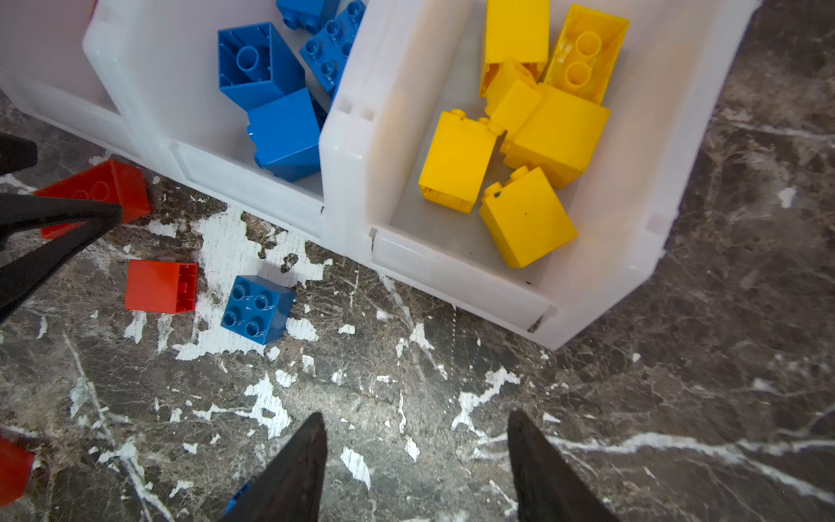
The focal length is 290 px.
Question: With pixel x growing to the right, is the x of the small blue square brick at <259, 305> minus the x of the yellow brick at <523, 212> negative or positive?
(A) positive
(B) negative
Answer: B

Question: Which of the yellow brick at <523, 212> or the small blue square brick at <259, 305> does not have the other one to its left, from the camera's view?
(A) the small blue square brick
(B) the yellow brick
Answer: A

